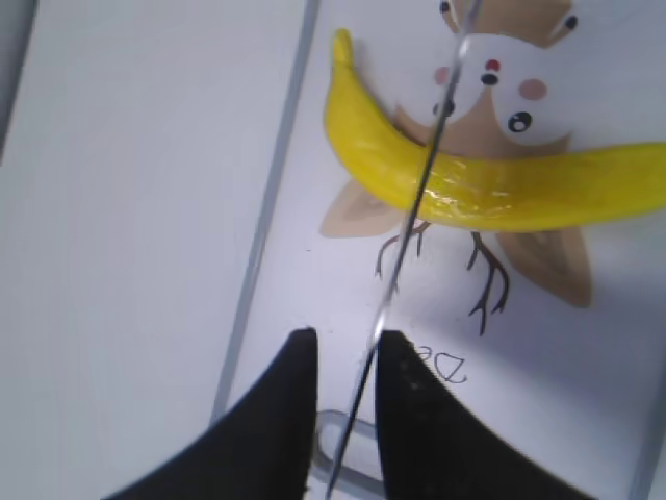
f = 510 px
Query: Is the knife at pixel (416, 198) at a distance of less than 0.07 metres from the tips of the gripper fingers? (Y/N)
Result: N
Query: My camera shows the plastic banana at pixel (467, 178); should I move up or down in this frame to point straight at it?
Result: Up.
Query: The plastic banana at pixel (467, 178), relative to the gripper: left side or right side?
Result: Right.
